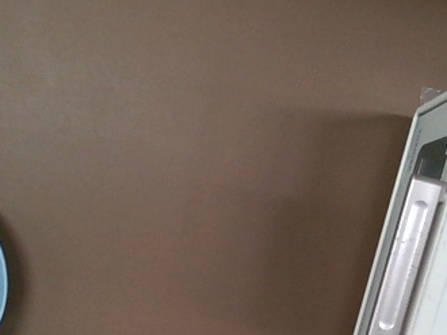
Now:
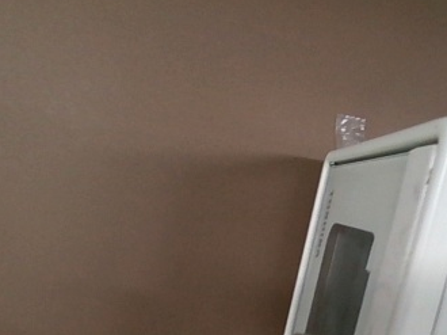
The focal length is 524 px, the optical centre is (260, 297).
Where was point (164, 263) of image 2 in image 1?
[304, 182]
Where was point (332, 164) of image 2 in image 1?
[419, 115]
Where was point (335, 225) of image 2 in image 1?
[423, 145]
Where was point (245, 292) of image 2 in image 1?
[355, 203]
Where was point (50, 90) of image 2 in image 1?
[243, 70]
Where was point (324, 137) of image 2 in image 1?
[411, 102]
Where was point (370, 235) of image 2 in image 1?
out of view
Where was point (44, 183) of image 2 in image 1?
[234, 128]
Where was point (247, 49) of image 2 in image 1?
[364, 45]
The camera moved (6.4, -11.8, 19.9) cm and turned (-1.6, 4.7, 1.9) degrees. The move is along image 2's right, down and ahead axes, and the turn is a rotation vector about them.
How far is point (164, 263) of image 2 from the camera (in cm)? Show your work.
Match in image 1: (304, 182)
Lens distortion: small
Without the rotation = (304, 182) rotated by (1.6, -4.7, -1.9) degrees = (257, 166)
Disparity in y = 166 - 263 = -97 px
Pixels from centre = 166 - 297 = -131 px
Depth = (focal length * move down - pixels from centre * move ahead) / disparity = (524 * (-11.8) - (-131) * 19.9) / (-97) = (-6183.2 - (-2606.9)) / (-97) = -3576.3 / (-97) = 36.9 cm
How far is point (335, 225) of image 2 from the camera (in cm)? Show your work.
Match in image 1: (423, 145)
Lens distortion: small
Without the rotation = (423, 145) rotated by (1.6, -4.7, -1.9) degrees = (373, 128)
Disparity in y = 128 - 225 = -97 px
Pixels from centre = 128 - 297 = -169 px
Depth = (focal length * move down - pixels from centre * move ahead) / disparity = (524 * (-11.8) - (-169) * 19.9) / (-97) = (-6183.2 - (-3363.1)) / (-97) = -2820.1 / (-97) = 29.1 cm
